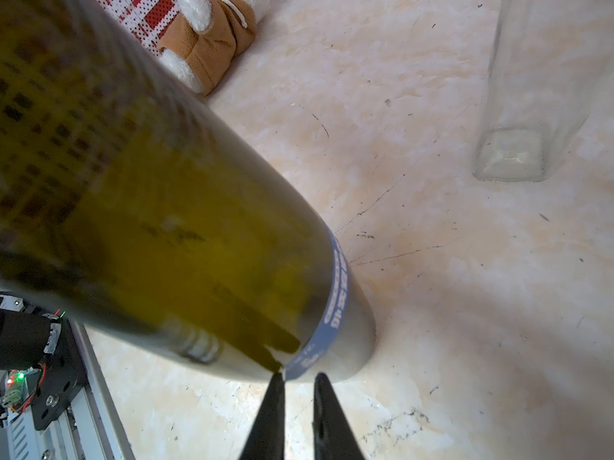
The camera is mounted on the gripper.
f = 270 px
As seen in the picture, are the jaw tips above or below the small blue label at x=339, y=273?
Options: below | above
below
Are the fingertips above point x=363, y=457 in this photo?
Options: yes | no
yes
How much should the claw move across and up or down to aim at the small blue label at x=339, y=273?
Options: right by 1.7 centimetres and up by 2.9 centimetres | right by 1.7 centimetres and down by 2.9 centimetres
right by 1.7 centimetres and up by 2.9 centimetres
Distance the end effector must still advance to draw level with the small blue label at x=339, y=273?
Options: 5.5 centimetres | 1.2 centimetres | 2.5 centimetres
2.5 centimetres
